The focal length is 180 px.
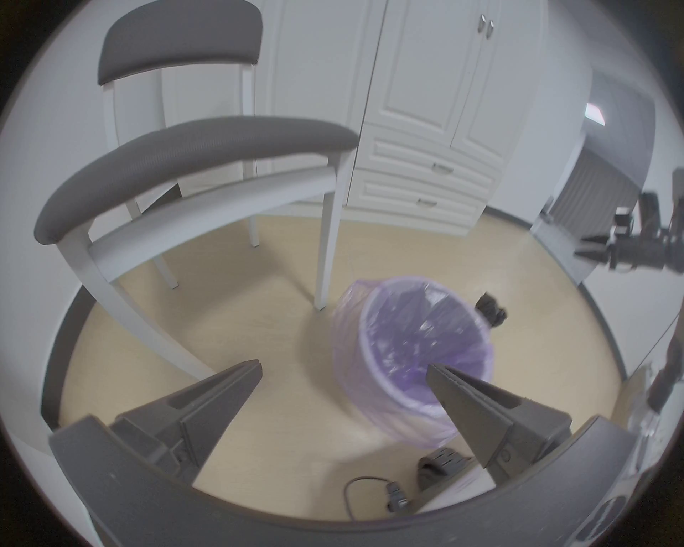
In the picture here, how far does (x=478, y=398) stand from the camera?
4.8cm

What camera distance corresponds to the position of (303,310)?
0.52 meters

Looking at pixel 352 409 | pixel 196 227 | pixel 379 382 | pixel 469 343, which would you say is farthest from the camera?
pixel 352 409

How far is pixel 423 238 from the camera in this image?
91.8 centimetres

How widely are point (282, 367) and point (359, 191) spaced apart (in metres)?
0.74

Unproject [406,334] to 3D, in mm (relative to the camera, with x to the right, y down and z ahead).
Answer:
(124, 114, 333)

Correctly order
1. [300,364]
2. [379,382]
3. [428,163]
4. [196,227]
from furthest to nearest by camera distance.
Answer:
[428,163], [300,364], [379,382], [196,227]

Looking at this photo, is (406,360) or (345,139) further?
(406,360)

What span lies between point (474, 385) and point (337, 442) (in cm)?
40.0

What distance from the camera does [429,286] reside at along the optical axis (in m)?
0.33

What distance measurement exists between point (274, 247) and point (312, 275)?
0.20m

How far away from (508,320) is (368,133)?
956mm

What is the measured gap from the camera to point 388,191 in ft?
2.59

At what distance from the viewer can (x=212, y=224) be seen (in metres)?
0.16

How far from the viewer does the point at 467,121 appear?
0.54 metres

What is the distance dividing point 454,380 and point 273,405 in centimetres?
41.3

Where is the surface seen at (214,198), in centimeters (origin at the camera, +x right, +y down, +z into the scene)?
(-12.3, -7.4, 15.0)

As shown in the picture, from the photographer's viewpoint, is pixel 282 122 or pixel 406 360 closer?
pixel 282 122

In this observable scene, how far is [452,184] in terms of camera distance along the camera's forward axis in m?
0.76

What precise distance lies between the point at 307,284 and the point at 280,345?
215 millimetres

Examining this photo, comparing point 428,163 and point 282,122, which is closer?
point 282,122

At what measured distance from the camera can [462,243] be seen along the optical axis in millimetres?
969

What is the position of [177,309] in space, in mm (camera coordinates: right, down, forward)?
(-491, 104, 434)
